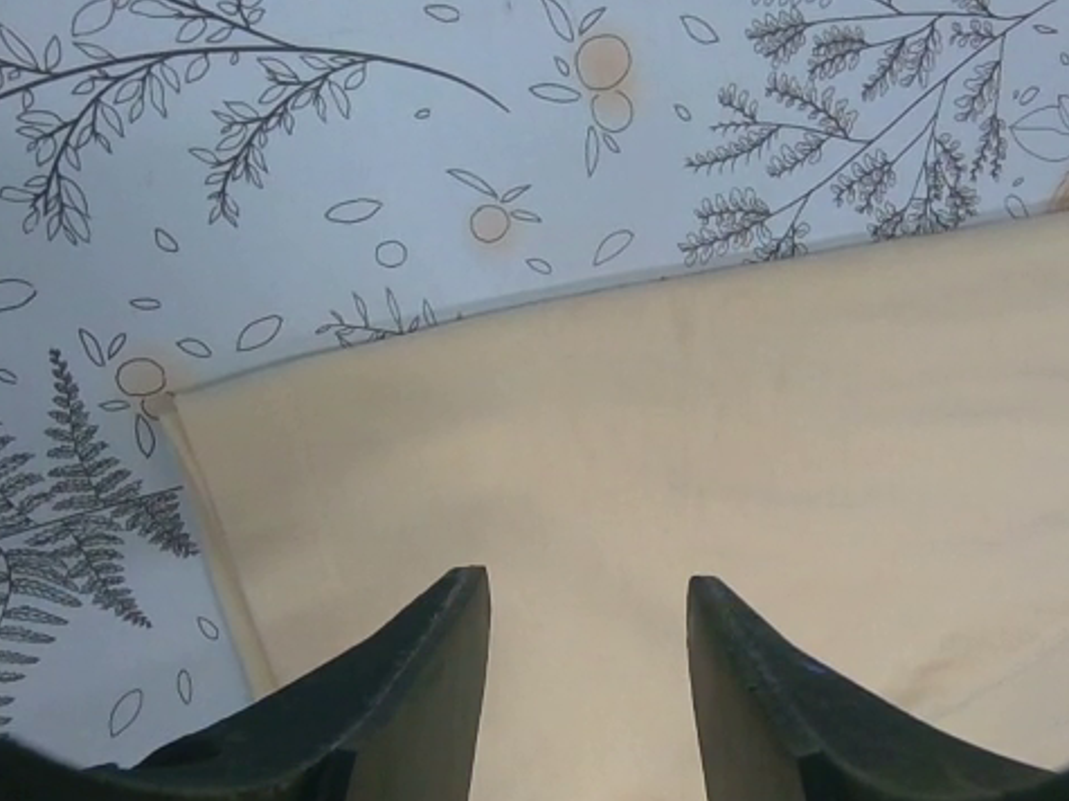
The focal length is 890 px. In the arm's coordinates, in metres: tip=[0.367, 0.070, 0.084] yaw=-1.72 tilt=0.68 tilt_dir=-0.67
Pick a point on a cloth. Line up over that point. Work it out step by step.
Cloth: at (1007, 466)
Going straight down, the gripper lands at: (482, 482)
Error right in the picture ≈ 0.159 m
Error up in the picture ≈ -0.011 m
Picture right, in the arm's axes = (cos(yaw), sin(yaw)) = (cos(-1.72), sin(-1.72)) = (-0.149, -0.989)
Picture up, in the arm's axes = (-sin(yaw), cos(yaw)) = (0.989, -0.149)
Move = error right × picture right + error up × picture up = 0.159 × (-0.149, -0.989) + (-0.011) × (0.989, -0.149) = (-0.035, -0.156) m
Goal = tip + move = (0.367, 0.070) + (-0.035, -0.156) = (0.332, -0.086) m
Distance to move = √((-0.035)² + (-0.156)²) = 0.160 m
Lined up already (within 0.02 m)? 0.160 ≥ 0.02, so no
